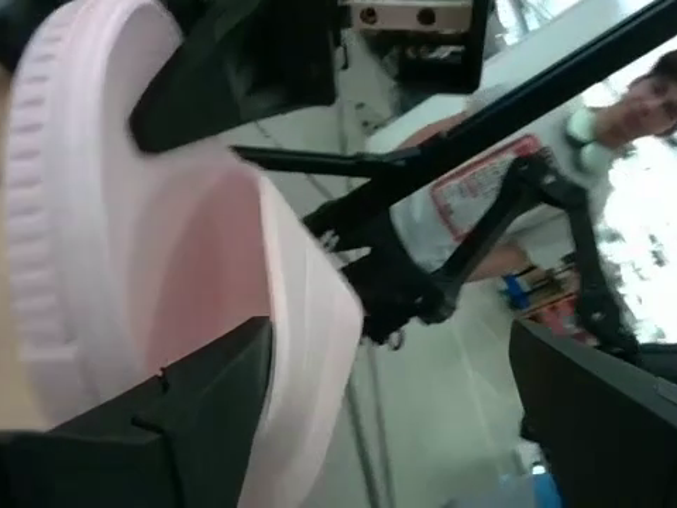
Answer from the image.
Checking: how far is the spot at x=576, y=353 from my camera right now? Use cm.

8.3 centimeters.

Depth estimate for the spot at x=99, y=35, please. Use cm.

11.5 centimeters.

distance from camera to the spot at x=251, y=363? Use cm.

8.9 centimeters.

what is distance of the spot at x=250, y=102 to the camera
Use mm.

159 millimeters.

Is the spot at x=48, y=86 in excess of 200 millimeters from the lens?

Nope.

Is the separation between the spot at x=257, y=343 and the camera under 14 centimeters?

Yep.

